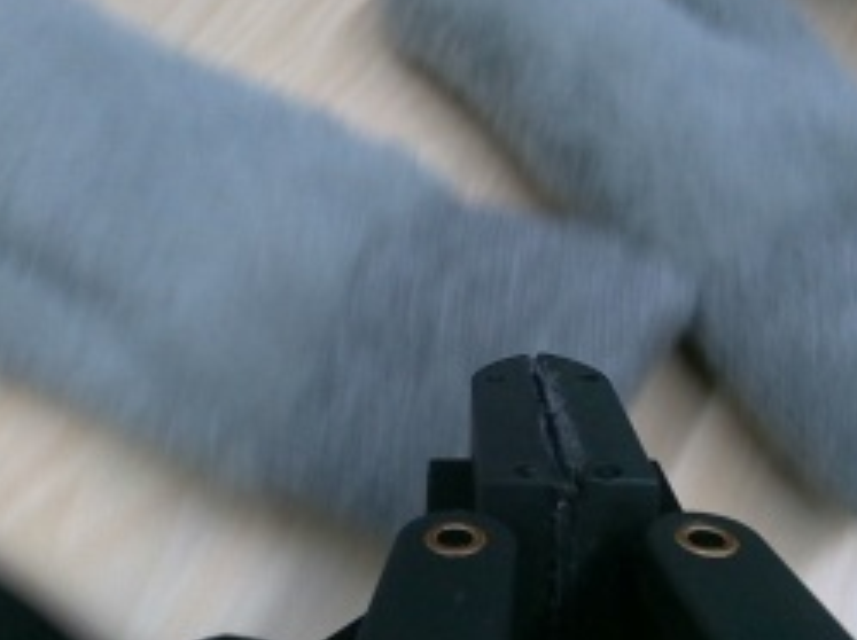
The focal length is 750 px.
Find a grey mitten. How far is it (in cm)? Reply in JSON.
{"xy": [211, 266], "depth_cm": 15.8}
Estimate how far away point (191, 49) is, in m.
0.25
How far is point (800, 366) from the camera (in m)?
0.15
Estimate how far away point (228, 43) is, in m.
0.25
